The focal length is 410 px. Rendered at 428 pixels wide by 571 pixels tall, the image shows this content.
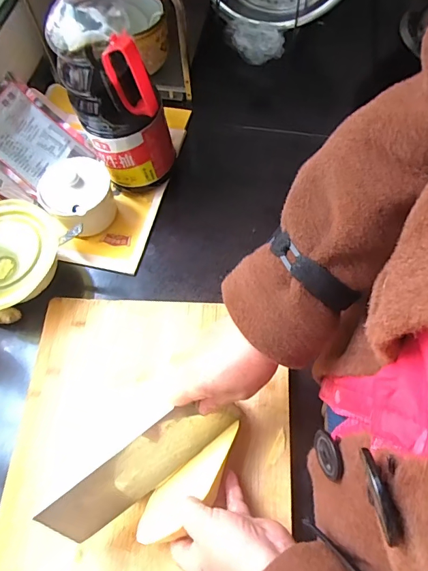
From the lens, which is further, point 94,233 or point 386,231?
point 94,233

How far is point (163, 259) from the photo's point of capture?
59.8 cm

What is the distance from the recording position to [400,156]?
0.857ft

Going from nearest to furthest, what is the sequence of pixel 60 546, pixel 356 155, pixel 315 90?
pixel 356 155 < pixel 60 546 < pixel 315 90

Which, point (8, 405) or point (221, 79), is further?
point (8, 405)

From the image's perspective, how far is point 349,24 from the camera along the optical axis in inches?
34.04

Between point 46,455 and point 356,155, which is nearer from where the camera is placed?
point 356,155

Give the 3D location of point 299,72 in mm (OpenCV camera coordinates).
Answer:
(181, -452, 874)

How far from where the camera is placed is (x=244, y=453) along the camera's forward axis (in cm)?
46.5

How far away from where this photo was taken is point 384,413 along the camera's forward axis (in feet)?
0.694

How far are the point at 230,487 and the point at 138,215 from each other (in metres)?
0.390

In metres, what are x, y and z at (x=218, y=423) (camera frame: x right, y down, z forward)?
(0.005, 0.147, 0.439)

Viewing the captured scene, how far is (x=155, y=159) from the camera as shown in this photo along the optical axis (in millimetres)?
584

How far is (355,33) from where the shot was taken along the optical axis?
0.871 meters

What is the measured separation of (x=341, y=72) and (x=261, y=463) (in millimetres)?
816

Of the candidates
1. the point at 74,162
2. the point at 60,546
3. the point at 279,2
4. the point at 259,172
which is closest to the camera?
the point at 60,546

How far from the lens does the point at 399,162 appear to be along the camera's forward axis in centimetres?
26.4

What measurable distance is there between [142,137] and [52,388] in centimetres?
33.8

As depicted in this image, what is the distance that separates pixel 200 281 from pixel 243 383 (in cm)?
24.7

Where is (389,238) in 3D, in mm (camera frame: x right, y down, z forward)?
(120, -32, 281)

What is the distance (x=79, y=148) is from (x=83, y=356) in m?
0.342

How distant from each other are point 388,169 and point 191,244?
369 millimetres

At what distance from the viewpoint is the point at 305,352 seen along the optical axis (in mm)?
331
